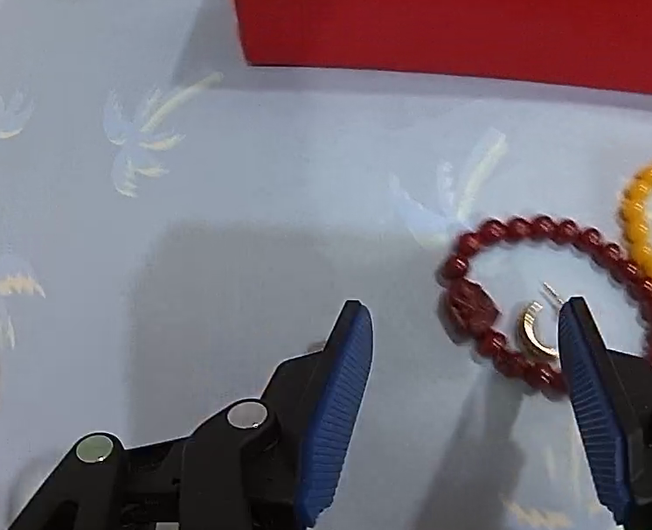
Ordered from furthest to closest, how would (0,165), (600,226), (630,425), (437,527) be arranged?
(0,165), (600,226), (437,527), (630,425)

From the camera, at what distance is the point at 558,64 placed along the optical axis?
6.20 inches

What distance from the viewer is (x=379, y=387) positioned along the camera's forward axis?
13.9 centimetres

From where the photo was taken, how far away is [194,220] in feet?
0.522

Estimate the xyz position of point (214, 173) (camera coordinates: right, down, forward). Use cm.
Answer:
(-3.5, -2.7, 16.4)

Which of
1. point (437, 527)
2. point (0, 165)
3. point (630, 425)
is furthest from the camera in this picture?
point (0, 165)

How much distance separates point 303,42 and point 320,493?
0.445ft

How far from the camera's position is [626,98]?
164 millimetres

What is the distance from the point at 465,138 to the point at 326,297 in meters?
0.068

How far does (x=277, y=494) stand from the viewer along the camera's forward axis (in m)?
0.075

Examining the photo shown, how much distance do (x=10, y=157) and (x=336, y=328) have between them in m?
0.142

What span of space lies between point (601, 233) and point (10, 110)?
217 millimetres

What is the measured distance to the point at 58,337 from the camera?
148 mm

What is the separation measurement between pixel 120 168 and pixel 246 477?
12.2 cm

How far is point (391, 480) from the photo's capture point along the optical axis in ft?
0.427

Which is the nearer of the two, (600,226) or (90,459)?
(90,459)

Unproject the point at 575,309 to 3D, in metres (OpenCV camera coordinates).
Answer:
(0.053, 0.011, 0.107)

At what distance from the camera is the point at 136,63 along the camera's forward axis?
0.600ft

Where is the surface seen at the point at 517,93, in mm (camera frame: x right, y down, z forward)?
(64, -58, 167)

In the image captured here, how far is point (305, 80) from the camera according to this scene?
0.175 meters

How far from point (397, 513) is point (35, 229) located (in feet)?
0.451

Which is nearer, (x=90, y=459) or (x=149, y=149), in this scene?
(x=90, y=459)

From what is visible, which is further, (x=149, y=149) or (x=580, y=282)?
(x=149, y=149)
